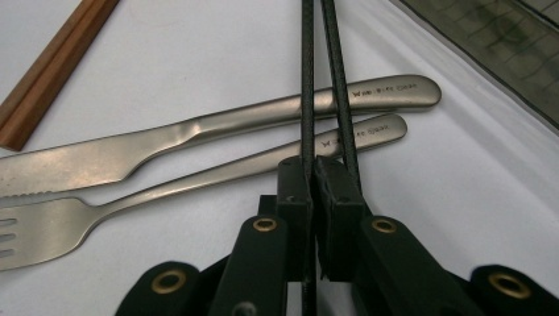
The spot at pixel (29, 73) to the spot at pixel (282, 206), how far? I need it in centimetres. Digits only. 13.8
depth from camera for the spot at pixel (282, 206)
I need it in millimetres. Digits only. 74
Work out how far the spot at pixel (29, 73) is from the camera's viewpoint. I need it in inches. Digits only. 5.1
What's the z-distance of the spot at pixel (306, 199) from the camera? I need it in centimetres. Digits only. 7.5
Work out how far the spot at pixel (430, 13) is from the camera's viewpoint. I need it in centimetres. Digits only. 13.8
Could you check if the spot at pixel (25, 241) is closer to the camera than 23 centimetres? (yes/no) yes
